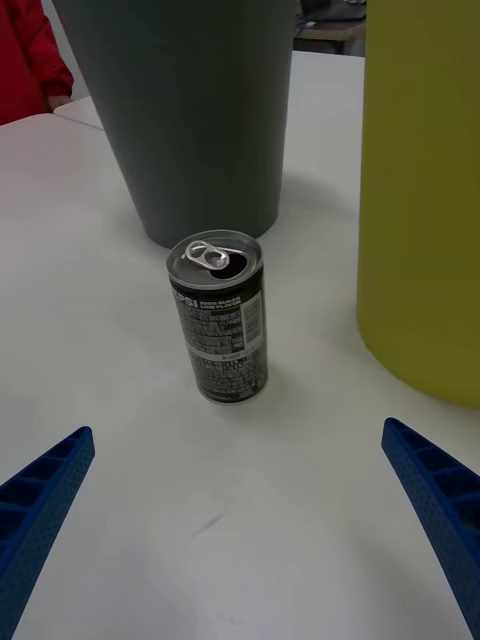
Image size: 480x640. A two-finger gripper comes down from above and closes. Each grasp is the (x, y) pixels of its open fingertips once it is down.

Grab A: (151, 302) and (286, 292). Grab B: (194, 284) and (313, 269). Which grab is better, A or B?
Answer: A

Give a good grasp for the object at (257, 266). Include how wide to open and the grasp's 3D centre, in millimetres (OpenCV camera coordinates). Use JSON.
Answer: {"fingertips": [[155, 307], [281, 290]], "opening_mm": 74, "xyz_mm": [-10, -14, 232]}

